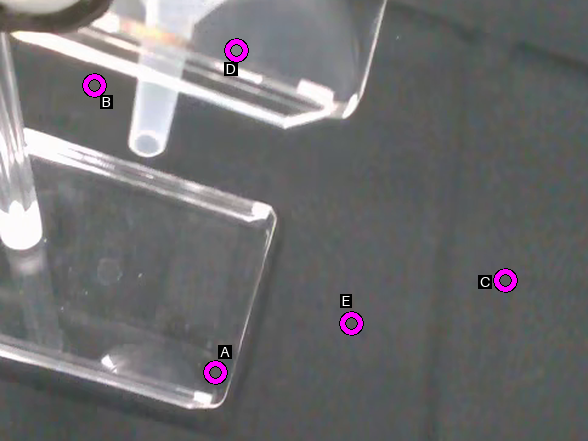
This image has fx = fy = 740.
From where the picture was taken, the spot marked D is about 148mm away.
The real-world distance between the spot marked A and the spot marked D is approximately 182mm.
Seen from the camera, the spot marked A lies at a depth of 301mm.
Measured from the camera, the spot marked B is 357mm away.
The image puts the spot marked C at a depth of 356mm.
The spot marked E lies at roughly 326mm from the camera.
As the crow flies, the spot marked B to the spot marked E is 166mm.
